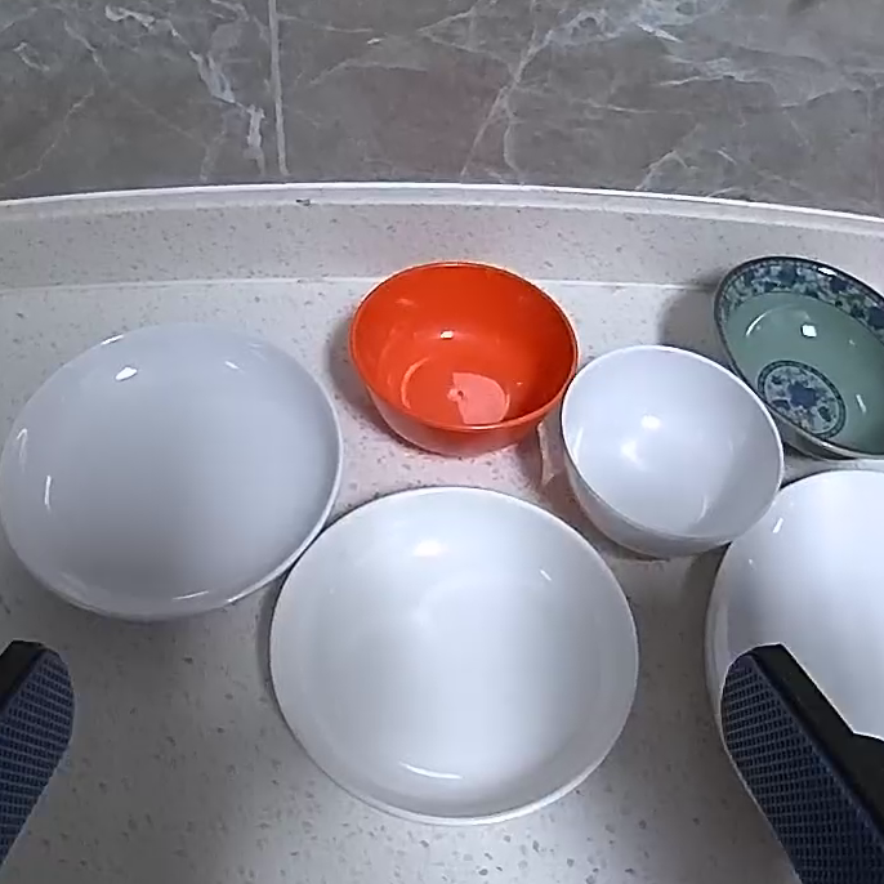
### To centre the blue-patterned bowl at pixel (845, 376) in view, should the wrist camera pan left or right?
right

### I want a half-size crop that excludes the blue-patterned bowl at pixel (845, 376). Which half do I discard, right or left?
right

